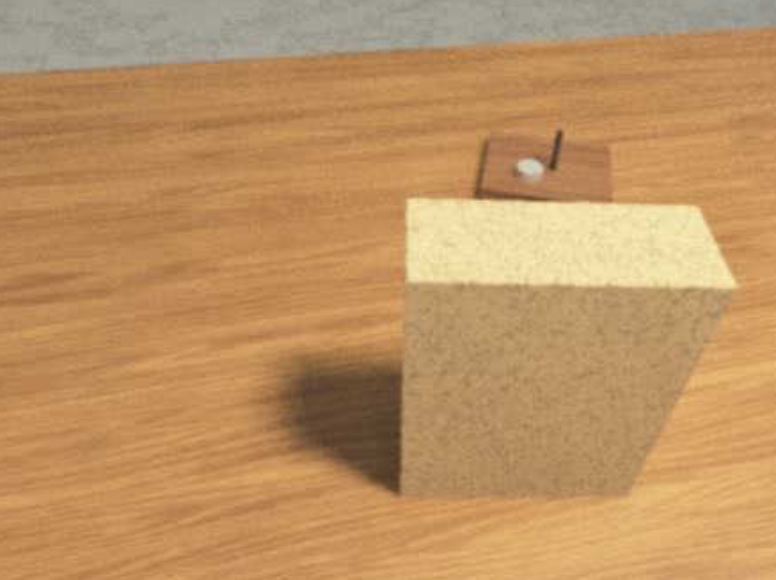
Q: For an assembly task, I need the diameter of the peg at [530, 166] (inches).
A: 0.7
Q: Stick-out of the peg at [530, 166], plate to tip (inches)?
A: 0.3
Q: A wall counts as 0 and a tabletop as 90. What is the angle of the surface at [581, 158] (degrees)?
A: 90
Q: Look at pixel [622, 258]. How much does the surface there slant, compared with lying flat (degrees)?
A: 0
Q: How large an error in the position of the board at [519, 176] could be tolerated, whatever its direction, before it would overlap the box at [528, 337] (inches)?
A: 6.7
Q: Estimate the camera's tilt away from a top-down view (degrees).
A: 45
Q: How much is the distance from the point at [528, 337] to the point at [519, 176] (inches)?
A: 10.2
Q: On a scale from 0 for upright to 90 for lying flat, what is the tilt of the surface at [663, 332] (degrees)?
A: 0
